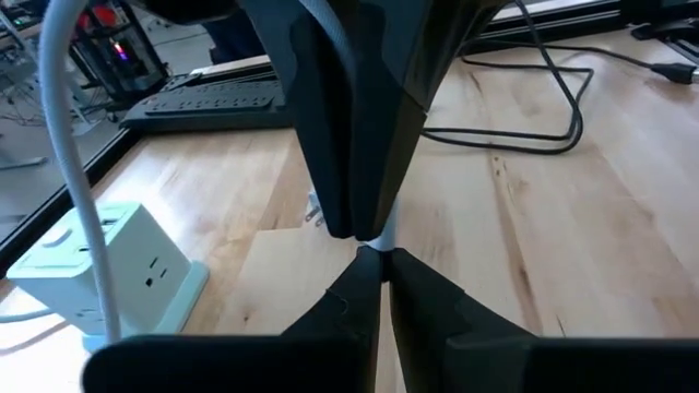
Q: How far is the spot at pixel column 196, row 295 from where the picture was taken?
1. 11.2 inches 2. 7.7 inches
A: 1.
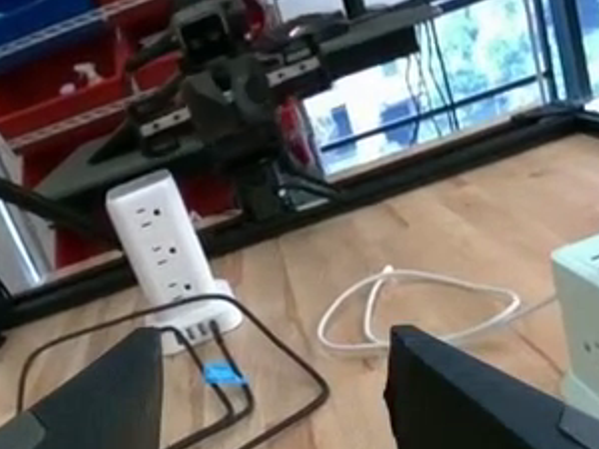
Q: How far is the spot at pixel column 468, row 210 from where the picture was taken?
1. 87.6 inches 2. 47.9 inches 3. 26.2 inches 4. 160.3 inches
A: 3.
